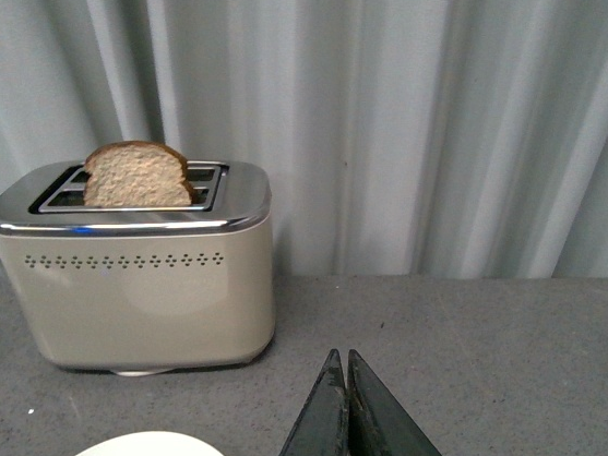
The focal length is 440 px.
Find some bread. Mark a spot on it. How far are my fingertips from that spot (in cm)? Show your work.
Where the fingertips would meet: at (330, 361), depth: about 10.0 cm
Bread: at (134, 174), depth: about 40.0 cm
Forward = object depth - fingertip depth = 40.0 - 10.0 = 30.0 cm
Right of the fingertips: about -15.7 cm
Down from the fingertips: about -10.5 cm
Straight-line distance = sqrt(forward^2 + right^2 + down^2) = sqrt(30.0^2 + (-15.7)^2 + (-10.5)^2) = 35.5 cm
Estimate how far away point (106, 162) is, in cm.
39.7
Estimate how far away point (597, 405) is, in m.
0.435
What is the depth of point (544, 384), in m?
0.459
